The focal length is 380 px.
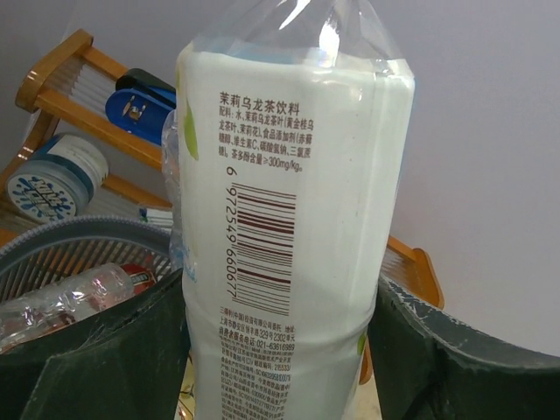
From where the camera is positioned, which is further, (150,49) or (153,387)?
(150,49)

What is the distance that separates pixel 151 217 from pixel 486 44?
42.0 cm

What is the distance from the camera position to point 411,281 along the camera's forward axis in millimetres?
520

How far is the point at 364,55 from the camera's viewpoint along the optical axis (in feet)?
0.282

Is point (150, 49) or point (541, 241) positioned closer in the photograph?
point (150, 49)

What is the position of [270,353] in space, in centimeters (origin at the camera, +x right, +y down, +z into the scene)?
(-0.3, 4.4, 11.4)

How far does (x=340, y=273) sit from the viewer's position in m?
0.103

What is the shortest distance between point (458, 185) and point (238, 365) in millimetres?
463

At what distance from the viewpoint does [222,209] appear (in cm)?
10.0

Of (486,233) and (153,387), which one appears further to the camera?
(486,233)

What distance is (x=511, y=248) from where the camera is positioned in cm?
55.6

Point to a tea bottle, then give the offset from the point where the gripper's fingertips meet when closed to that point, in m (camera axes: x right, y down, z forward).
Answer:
[290, 219], offset (0.002, -0.023, -0.053)

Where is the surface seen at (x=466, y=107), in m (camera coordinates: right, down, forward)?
(0.223, -0.122, 0.437)

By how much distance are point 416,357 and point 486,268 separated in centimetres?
58.9

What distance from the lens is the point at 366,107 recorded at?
85 mm

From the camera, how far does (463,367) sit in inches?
2.33

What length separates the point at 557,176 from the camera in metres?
0.478

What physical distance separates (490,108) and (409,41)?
131 mm
